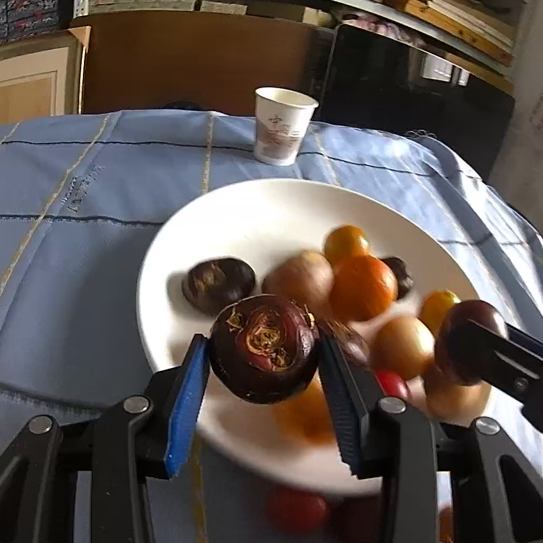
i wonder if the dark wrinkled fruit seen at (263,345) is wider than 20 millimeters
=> yes
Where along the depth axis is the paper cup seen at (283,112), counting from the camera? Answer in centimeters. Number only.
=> 33.7
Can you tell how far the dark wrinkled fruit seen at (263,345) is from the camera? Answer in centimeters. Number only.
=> 11.1
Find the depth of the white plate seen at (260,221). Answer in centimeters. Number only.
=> 27.5
